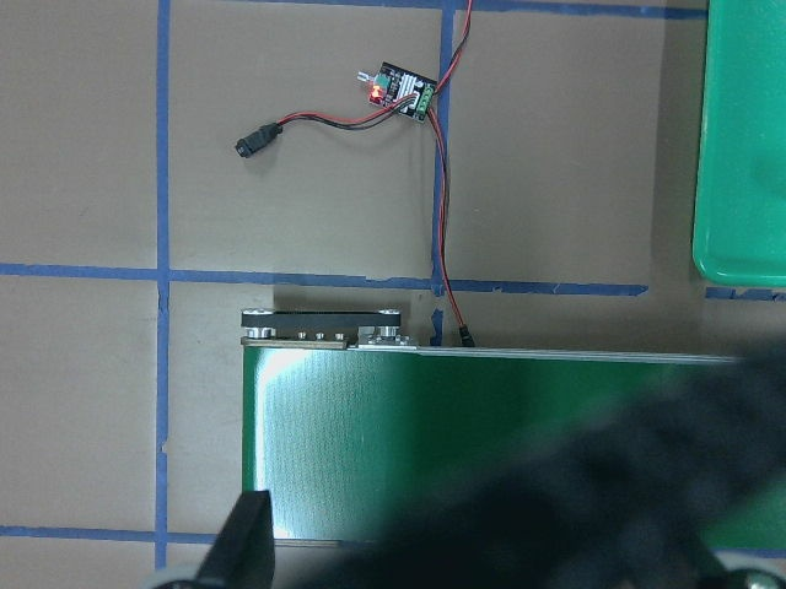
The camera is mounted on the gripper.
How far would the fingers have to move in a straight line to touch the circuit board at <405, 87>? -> 396 millimetres
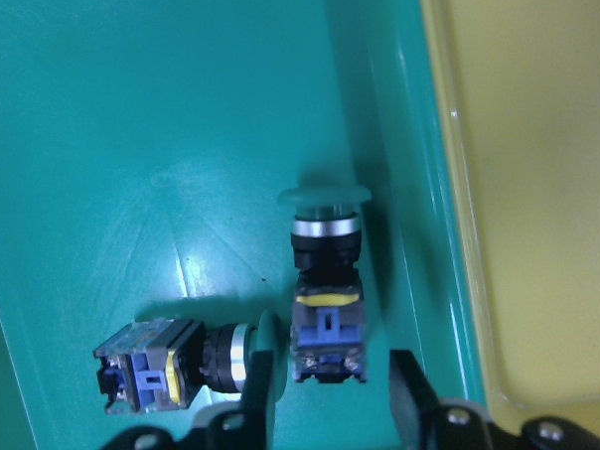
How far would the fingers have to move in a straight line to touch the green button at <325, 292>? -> 33 millimetres
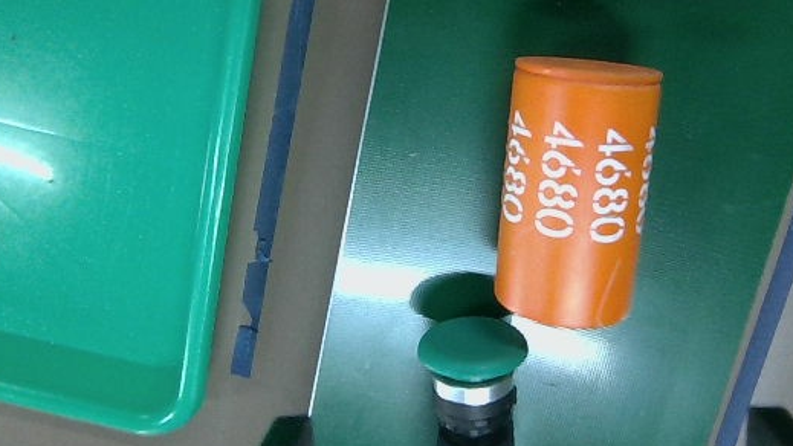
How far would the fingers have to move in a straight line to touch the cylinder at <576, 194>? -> 72 millimetres
